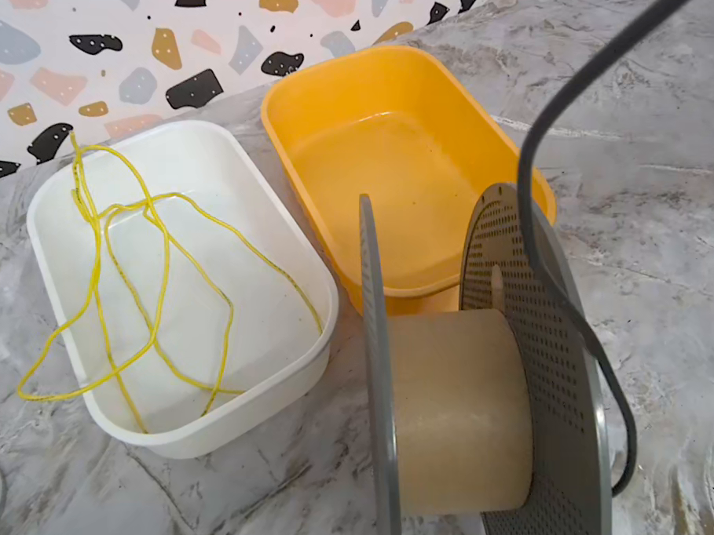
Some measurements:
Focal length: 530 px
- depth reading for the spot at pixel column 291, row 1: 556 mm
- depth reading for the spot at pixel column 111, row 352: 386 mm
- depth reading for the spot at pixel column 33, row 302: 420 mm
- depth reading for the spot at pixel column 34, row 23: 456 mm
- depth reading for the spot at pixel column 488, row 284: 259 mm
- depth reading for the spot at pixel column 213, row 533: 317 mm
